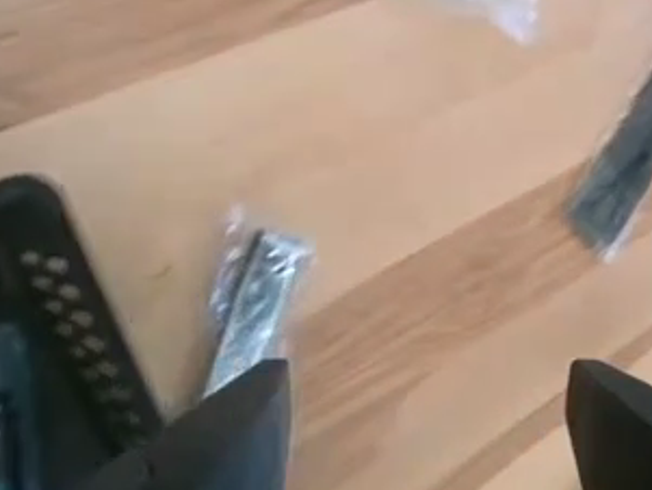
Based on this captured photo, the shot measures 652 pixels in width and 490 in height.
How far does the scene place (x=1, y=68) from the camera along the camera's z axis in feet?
0.627

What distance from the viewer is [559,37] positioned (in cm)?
27.2

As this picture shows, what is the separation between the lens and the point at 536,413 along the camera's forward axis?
0.293m

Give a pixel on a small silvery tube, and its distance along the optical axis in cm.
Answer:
(254, 295), 22.4 cm

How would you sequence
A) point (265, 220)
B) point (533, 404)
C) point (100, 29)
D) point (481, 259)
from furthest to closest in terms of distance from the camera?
point (533, 404)
point (481, 259)
point (265, 220)
point (100, 29)

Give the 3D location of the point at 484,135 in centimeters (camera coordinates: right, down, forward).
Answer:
(6.0, -4.1, 26.2)

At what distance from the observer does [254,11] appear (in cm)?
21.8

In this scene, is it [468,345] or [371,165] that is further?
[468,345]

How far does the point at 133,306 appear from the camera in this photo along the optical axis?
0.214 metres

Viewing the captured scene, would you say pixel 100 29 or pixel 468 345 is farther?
pixel 468 345

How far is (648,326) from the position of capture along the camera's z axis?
0.318 m

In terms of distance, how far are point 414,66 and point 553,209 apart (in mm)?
86

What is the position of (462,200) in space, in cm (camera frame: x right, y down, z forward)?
(5.2, -1.7, 26.1)

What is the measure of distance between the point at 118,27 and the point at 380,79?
0.085 metres

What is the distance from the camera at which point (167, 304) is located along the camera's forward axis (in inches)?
8.57

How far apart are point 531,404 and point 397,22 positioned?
165mm

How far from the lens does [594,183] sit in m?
0.288
